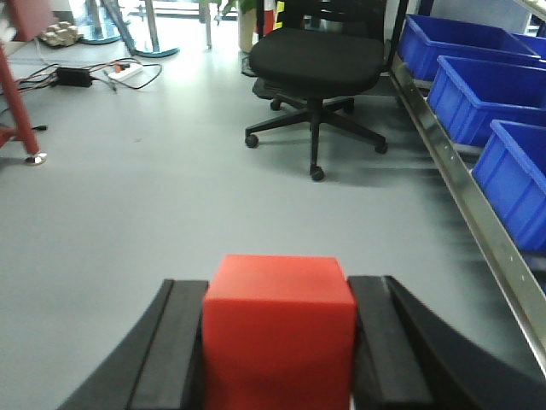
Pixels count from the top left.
Q: How far from the camera would you say the point at (294,54) is (cm)?
A: 155.9
Q: How far from the camera would you say the point at (327,366) is (cm)?
A: 9.5
Q: How far from the camera would you say the point at (485,51) is (cm)?
A: 159.3
Q: How far from the camera would you say the magnetic block seen at (279,328) is (cm)?
A: 9.2
Q: How far from the camera would you say the point at (223,236) is (cm)?
A: 142.6
